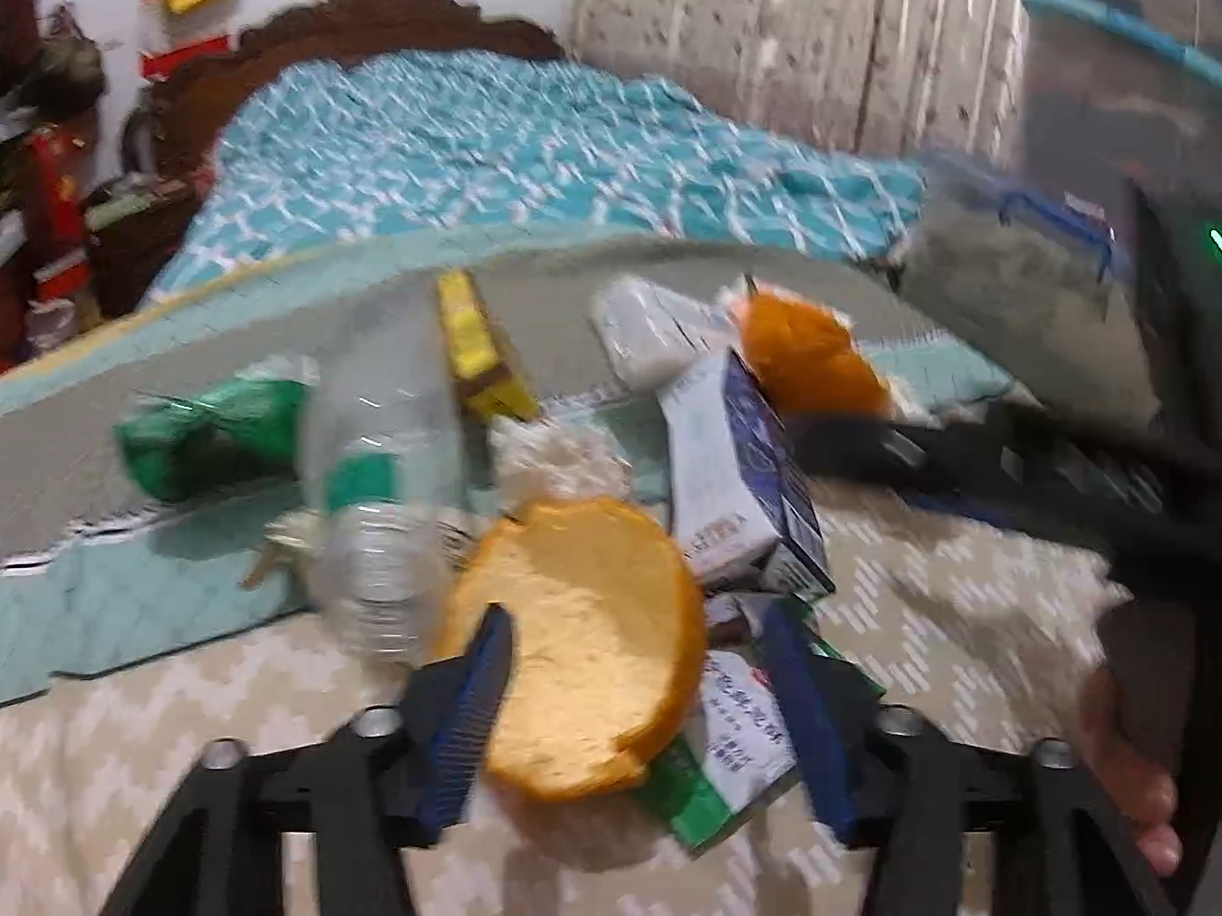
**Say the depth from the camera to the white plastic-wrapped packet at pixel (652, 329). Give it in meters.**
about 0.276 m

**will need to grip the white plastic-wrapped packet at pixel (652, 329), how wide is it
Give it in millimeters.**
about 55 mm

